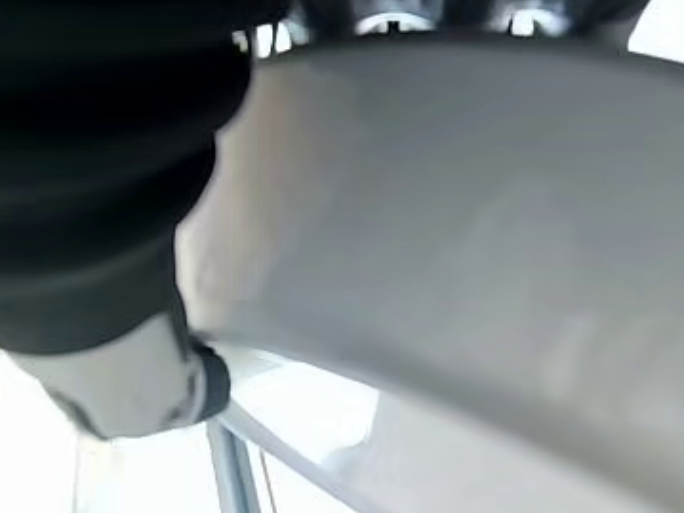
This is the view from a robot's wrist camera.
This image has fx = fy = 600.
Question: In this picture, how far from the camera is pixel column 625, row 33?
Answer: 101mm.

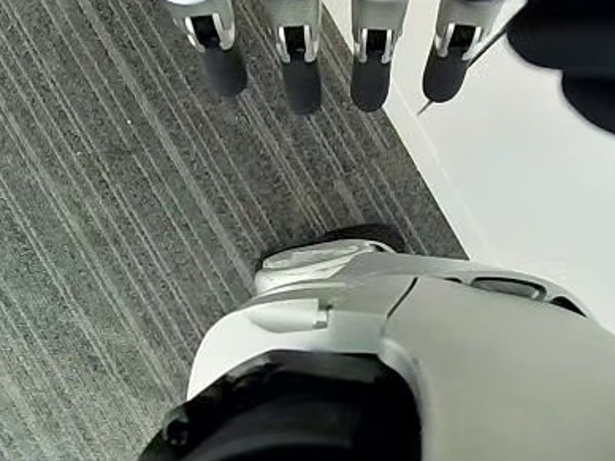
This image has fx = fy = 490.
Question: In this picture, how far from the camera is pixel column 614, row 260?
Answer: 405mm.

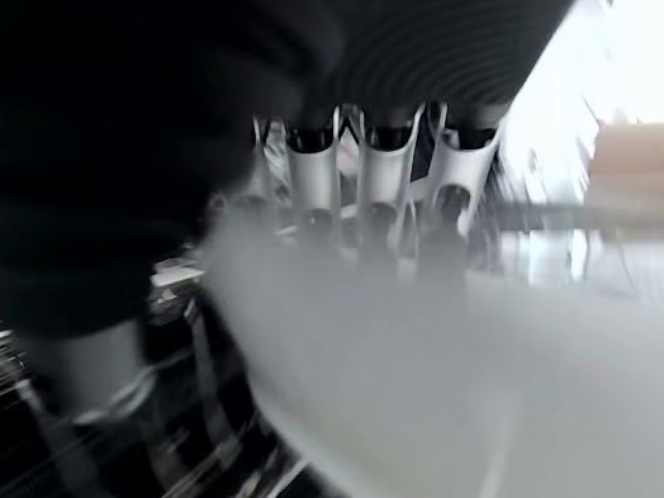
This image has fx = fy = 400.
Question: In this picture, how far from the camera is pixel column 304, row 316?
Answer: 124mm.

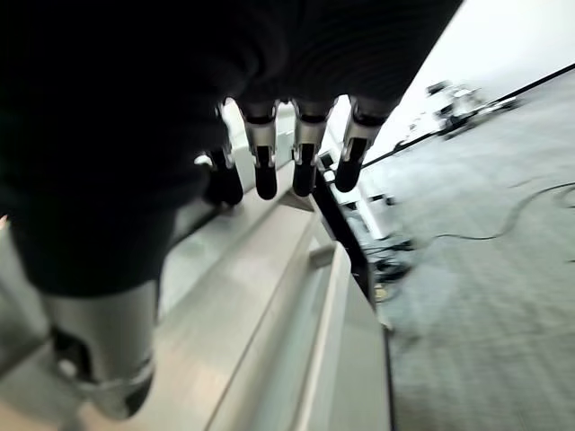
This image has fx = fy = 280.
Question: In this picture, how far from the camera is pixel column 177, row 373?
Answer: 170mm.

